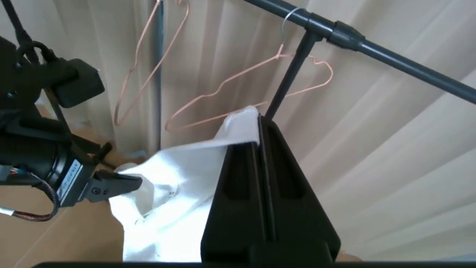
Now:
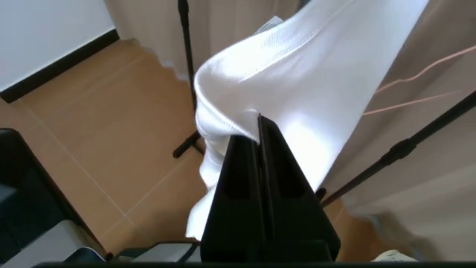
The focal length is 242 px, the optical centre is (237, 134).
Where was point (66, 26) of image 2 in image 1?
out of view
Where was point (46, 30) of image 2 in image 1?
out of view
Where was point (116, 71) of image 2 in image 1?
out of view
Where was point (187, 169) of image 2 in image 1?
[76, 211]
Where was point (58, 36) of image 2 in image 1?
out of view
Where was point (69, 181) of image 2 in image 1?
out of view
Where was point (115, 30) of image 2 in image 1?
out of view
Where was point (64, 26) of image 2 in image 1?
out of view
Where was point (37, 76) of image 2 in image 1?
out of view
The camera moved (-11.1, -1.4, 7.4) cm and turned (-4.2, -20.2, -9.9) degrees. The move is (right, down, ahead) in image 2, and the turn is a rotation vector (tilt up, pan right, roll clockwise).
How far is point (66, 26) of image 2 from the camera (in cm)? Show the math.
Match in image 1: out of view, so can't triangulate
Depth ~ 153.3 cm
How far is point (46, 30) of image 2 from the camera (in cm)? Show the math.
Match in image 1: out of view, so can't triangulate
Depth ~ 145.9 cm
